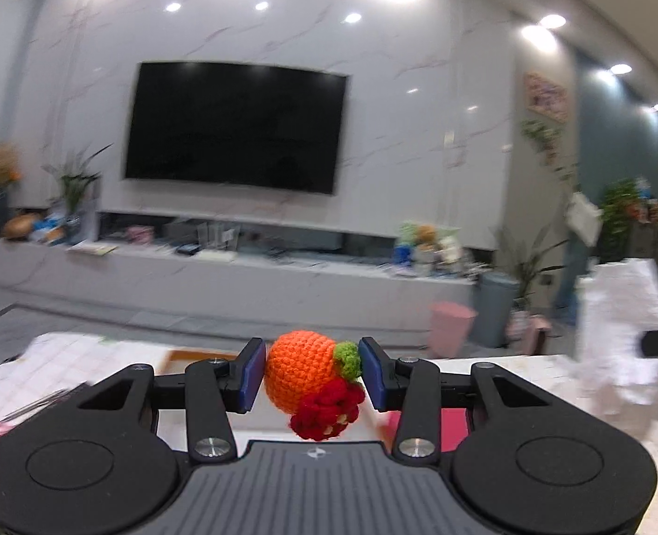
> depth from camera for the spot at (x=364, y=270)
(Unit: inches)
74.1 inches
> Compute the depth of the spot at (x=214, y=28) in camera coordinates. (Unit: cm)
155.9 centimeters
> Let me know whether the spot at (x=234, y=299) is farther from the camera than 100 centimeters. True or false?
true
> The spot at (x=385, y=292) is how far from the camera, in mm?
1808 millimeters
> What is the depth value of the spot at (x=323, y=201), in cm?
189.4 centimeters
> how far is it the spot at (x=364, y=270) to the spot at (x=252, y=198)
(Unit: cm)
72.0 centimeters
